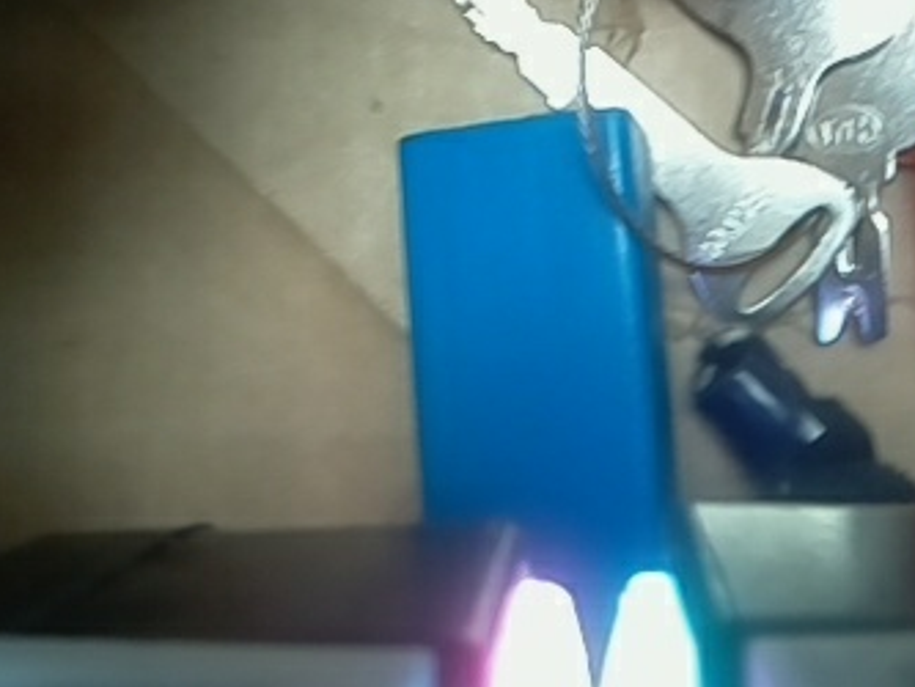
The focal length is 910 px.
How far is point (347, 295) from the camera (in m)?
0.13
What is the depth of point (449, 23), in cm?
12.8
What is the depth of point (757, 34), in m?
0.12
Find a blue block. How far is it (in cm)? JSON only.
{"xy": [534, 287], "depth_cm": 11.5}
